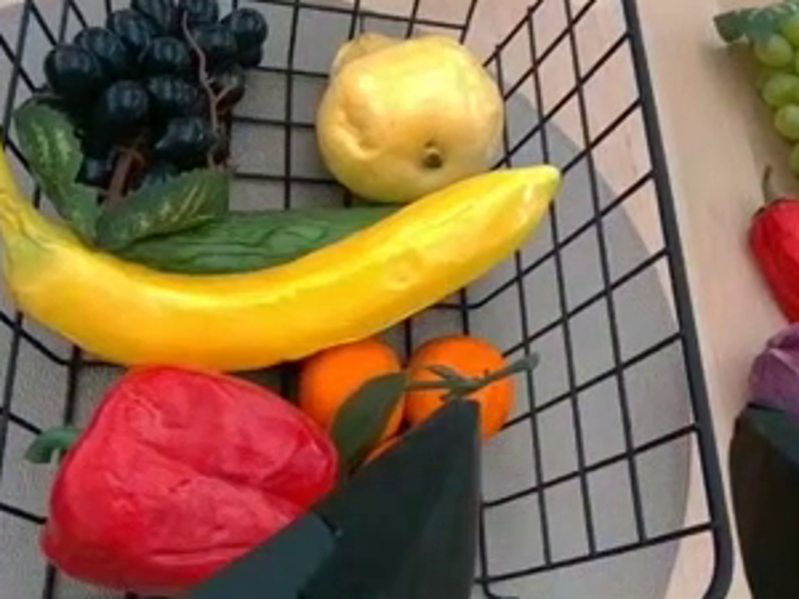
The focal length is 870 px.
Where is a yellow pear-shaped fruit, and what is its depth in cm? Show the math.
Pixel: (408, 113)
Opposite edges: (318, 118), (502, 118)
Size in pixels = 502 - 318 = 184 px
Physical size ≈ 7.4 cm
Depth = focal length × physical size / size in pixels = 870 × 7.4 / 184 = 35.0 cm
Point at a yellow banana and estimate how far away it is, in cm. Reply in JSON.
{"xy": [238, 320], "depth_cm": 27.1}
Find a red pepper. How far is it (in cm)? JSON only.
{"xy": [201, 461], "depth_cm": 25.4}
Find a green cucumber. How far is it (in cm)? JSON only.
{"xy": [249, 240], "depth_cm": 30.0}
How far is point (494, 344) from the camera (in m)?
0.38
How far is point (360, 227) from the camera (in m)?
0.32
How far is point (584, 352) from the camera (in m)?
0.39
